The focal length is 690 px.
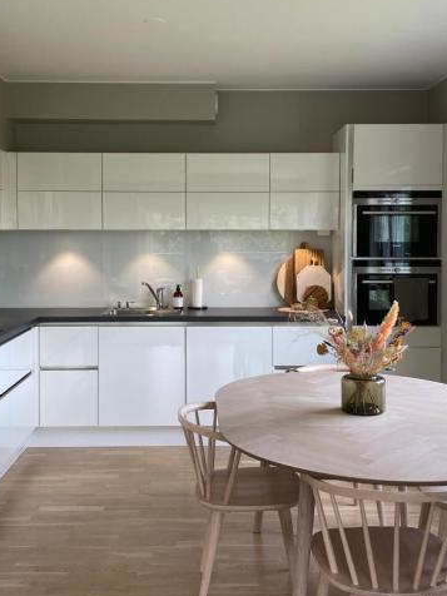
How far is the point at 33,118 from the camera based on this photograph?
16.9ft

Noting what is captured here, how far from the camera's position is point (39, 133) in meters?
5.45

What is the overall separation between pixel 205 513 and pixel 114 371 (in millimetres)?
1475

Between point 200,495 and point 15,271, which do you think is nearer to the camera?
point 200,495

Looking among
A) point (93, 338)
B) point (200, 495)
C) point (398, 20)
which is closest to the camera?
point (200, 495)

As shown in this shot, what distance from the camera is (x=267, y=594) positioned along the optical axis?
10.0 ft

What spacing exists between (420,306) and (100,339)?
2286 millimetres

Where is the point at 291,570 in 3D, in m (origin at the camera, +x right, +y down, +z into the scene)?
(0.29, 1.19, 3.10)

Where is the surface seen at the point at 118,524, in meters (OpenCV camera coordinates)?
(-0.56, 1.21, 3.78)

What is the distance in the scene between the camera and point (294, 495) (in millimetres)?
2933

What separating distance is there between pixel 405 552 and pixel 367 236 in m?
2.89

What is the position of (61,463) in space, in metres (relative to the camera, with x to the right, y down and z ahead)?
(-1.10, 1.13, 4.77)

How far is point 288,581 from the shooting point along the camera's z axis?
3.16 m

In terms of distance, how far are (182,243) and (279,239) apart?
2.58 ft

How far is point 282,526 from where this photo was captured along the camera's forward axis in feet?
10.2

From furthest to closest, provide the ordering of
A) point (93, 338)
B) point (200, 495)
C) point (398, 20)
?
1. point (93, 338)
2. point (398, 20)
3. point (200, 495)

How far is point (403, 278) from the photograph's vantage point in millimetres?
4941

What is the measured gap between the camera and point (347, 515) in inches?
150

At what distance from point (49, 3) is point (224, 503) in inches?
98.9

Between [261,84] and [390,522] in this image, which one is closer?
[390,522]

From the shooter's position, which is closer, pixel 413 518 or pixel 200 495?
pixel 200 495

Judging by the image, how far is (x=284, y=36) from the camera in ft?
13.1

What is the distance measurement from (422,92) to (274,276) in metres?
1.88
